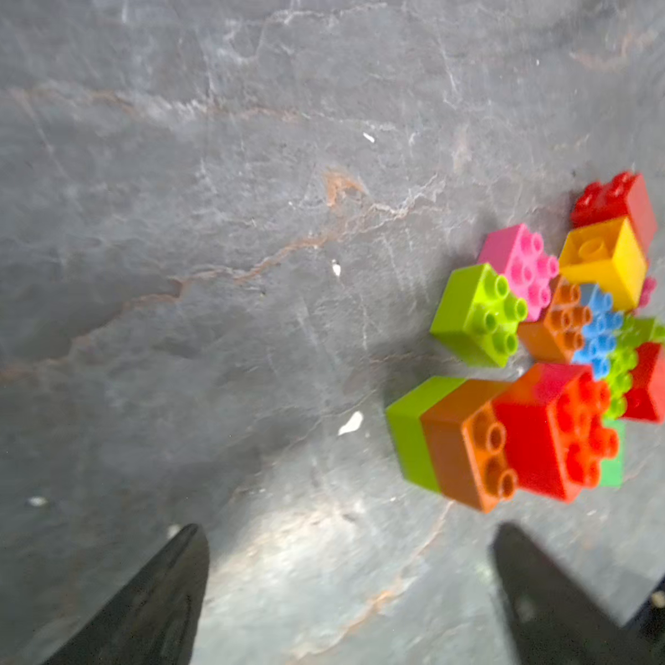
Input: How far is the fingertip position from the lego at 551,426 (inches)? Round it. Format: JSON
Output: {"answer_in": 3}
